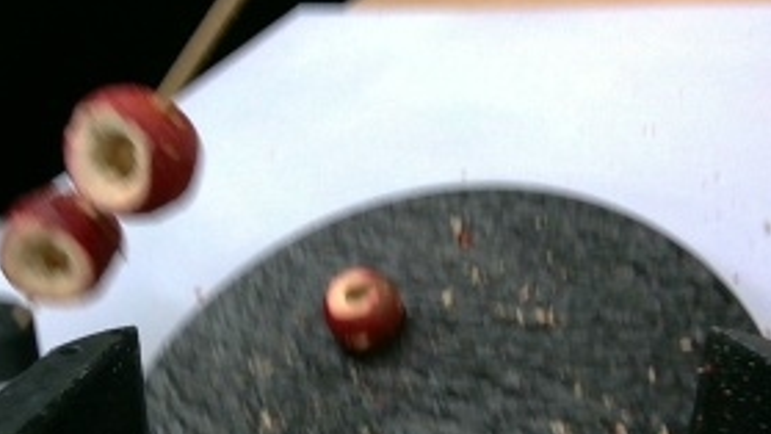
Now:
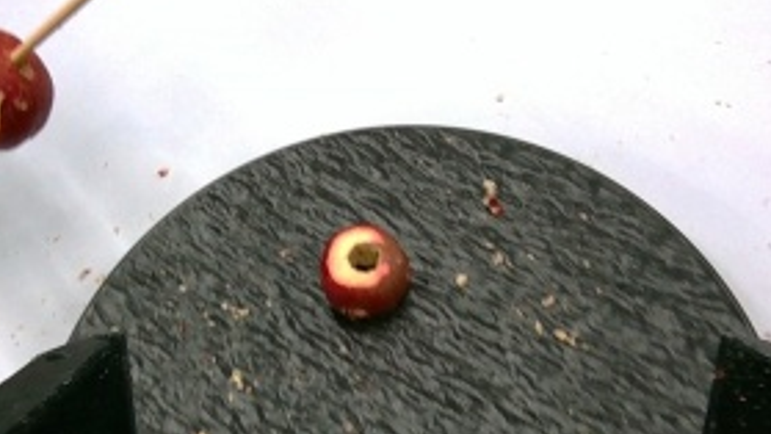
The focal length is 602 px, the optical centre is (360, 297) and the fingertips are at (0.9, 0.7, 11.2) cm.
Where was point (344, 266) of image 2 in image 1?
[340, 302]
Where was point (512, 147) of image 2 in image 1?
[471, 195]
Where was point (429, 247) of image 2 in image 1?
[416, 283]
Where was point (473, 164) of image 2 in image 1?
[442, 214]
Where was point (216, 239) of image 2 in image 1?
[239, 317]
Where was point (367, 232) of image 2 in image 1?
[357, 272]
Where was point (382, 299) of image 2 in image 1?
[379, 326]
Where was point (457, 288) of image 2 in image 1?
[444, 310]
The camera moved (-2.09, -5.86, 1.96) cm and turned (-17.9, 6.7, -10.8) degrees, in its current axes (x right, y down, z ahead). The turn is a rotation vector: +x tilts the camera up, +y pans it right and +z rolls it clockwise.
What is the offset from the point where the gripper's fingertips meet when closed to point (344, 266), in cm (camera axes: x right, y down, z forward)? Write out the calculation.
In image 1: (340, 302)
Lens distortion: small
Corrected for the turn = (340, 302) rotated by (17.9, -6.7, 10.8) degrees = (284, 97)
Disparity in y = 97 - 266 = -169 px
Pixels from centre = 97 - 297 = -200 px
Depth = (focal length * move down - pixels from centre * move ahead) / disparity = (602 * (-5.86) - (-200) * 1.96) / (-169) = (-3527.72 - (-392)) / (-169) = -3135.72 / (-169) = 18.6 cm
Right of the camera = (x - centre x) * depth / focal length = (344 - 360) * 18.6 / 602 = -0.5 cm
Down from the camera = (y - centre y) * depth / focal length = (266 - 297) * 18.6 / 602 = -1.0 cm
Offset = (right, down, depth) - fingertips = (-0.5, -1.0, 18.6) - (0.9, 0.7, 11.2) = (-1.4, -1.7, 7.4) cm
Would closing now pinch that exact spot? no
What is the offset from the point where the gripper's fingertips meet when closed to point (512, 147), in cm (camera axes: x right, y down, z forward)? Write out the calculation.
In image 1: (471, 195)
Lens distortion: small
Corrected for the turn = (471, 195) rotated by (17.9, -6.7, 10.8) degrees = (444, 7)
Disparity in y = 7 - 147 = -140 px
Pixels from centre = 7 - 297 = -290 px
Depth = (focal length * move down - pixels from centre * move ahead) / disparity = (602 * (-5.86) - (-290) * 1.96) / (-140) = (-3527.72 - (-568.4)) / (-140) = -2959.32 / (-140) = 21.1 cm
Right of the camera = (x - centre x) * depth / focal length = (512 - 360) * 21.1 / 602 = 5.3 cm
Down from the camera = (y - centre y) * depth / focal length = (147 - 297) * 21.1 / 602 = -5.3 cm
Offset = (right, down, depth) - fingertips = (5.3, -5.3, 21.1) - (0.9, 0.7, 11.2) = (4.4, -6.0, 9.9) cm
Would closing now pinch that exact spot? no
